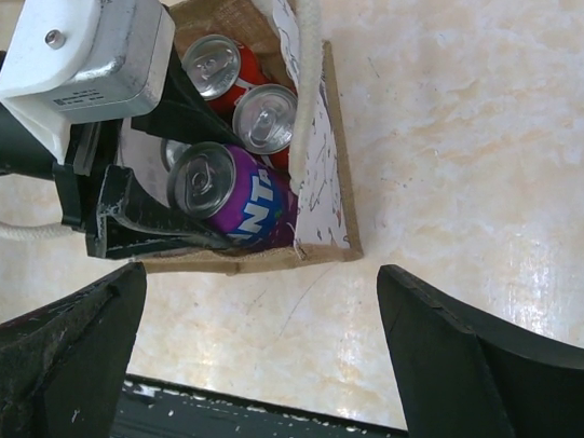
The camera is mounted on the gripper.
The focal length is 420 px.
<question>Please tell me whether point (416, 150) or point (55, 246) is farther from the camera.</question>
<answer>point (55, 246)</answer>
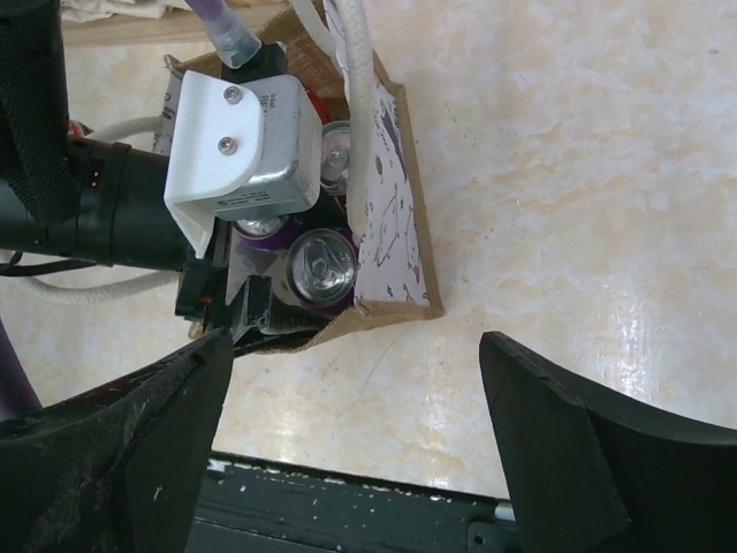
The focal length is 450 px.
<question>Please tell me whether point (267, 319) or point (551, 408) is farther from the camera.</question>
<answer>point (267, 319)</answer>
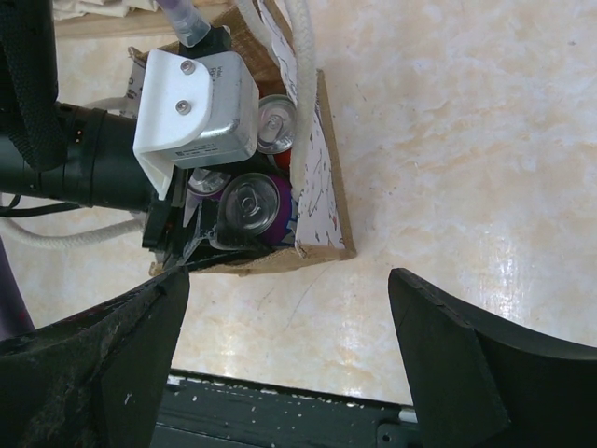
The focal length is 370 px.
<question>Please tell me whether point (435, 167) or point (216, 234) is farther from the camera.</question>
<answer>point (435, 167)</answer>
